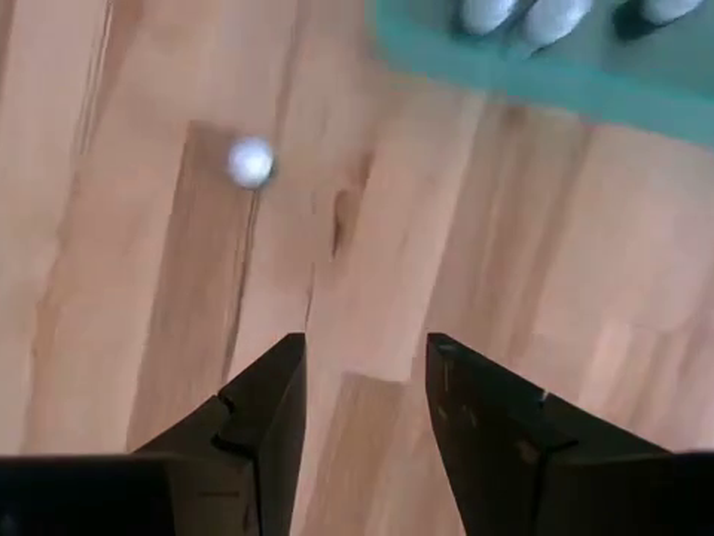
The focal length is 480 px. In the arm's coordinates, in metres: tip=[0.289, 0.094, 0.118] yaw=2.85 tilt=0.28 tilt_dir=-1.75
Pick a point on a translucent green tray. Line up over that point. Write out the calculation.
Translucent green tray: pixel (679, 84)
Spot straight below the gripper: (352, 286)
Error right in the picture ~ 0.153 m
Error up in the picture ~ 0.096 m
Picture right, in the arm's axes = (cos(yaw), sin(yaw)) = (cos(2.85), sin(2.85)) = (-0.958, 0.287)
Picture up, in the arm's axes = (-sin(yaw), cos(yaw)) = (-0.287, -0.958)
Move = error right * picture right + error up * picture up = 0.153 * (-0.958, 0.287) + 0.096 * (-0.287, -0.958) = (-0.174, -0.048) m
Target = tip + move = (0.289, 0.094) + (-0.174, -0.048) = (0.115, 0.046) m
Distance to move = sqrt((-0.174)**2 + (-0.048)**2) = 0.180 m
Lined up already (within 0.02 m)? 0.180 >= 0.02, so no
